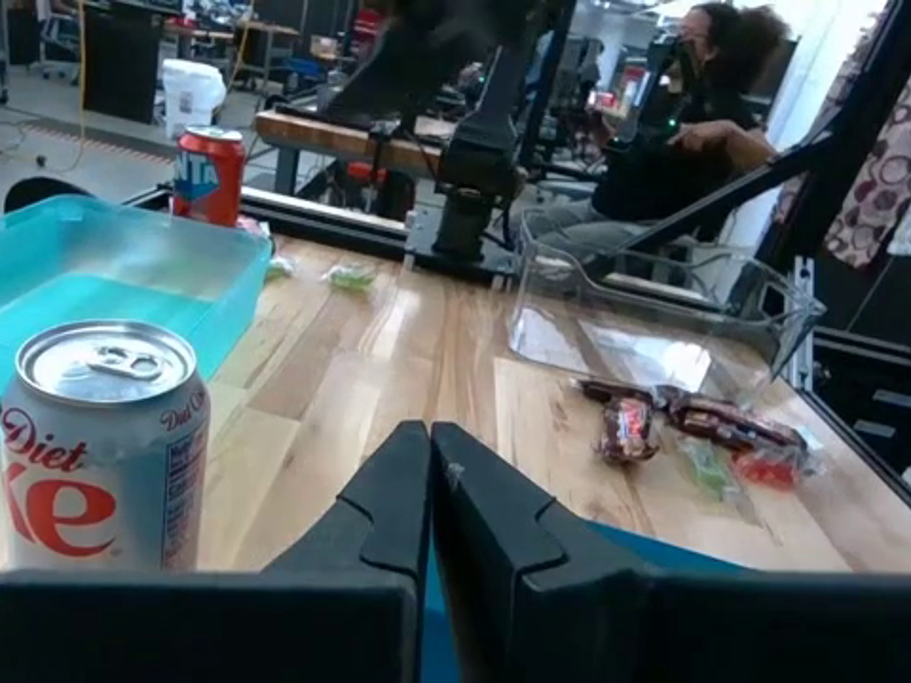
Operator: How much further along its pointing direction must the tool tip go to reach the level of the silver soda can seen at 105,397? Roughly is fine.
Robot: 67 mm
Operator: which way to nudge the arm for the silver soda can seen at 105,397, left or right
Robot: left
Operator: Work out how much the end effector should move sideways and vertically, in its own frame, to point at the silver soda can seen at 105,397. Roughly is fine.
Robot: left: 90 mm / down: 20 mm
